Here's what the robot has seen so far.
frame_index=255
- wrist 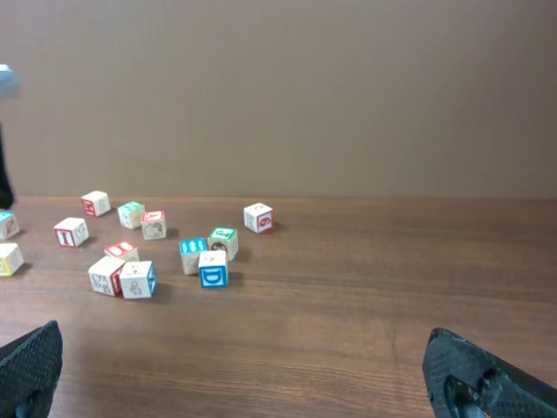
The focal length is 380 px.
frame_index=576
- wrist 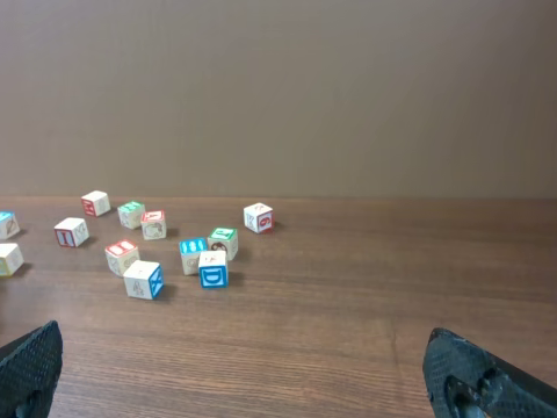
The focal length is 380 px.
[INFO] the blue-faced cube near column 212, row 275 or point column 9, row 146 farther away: point column 9, row 146
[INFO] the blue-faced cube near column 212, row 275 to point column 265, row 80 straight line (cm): 31.0
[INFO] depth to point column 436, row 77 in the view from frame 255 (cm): 54.6
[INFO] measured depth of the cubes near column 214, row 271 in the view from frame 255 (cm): 40.4
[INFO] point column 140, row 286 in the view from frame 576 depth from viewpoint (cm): 38.9
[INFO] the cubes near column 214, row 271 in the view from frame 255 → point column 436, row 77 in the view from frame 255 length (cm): 41.0
